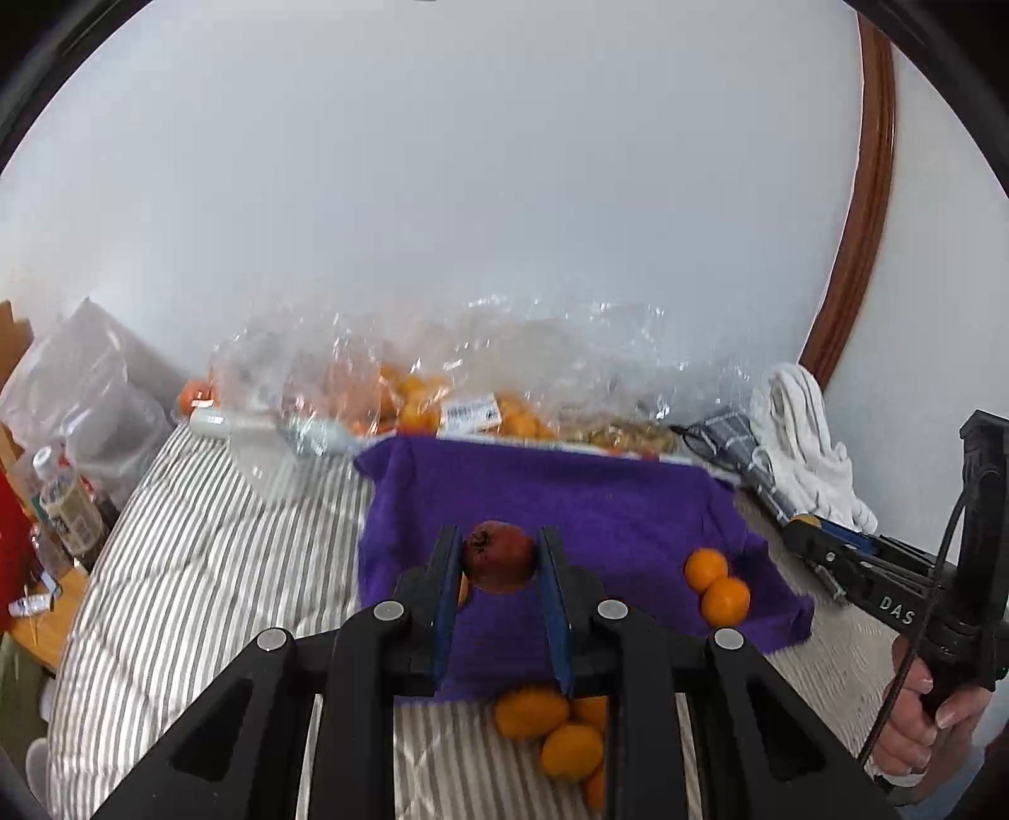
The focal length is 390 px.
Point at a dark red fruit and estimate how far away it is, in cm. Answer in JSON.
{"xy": [499, 556], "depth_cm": 10.7}
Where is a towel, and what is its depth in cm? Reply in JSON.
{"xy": [632, 519], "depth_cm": 34.5}
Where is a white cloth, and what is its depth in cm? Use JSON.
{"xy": [811, 471], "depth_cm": 36.5}
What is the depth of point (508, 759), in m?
0.157
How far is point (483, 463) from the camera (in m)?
0.336
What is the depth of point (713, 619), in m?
0.238
